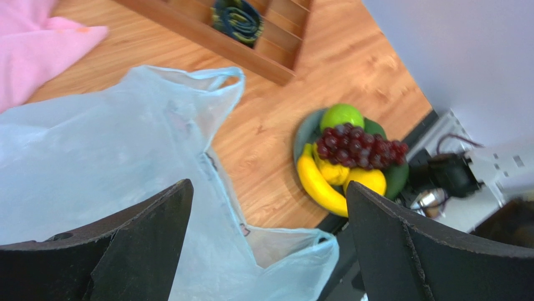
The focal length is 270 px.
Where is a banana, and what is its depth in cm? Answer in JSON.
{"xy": [327, 197], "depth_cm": 45.8}
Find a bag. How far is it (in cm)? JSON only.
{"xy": [119, 130], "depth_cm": 38.3}
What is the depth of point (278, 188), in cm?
48.3
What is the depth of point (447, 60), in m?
0.726
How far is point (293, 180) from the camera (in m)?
0.500
